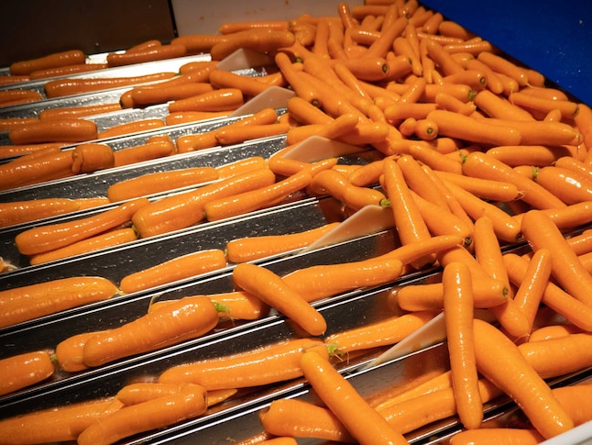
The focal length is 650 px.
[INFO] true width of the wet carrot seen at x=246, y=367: 3.0 cm.
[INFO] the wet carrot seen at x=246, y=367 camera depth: 57.3 cm.
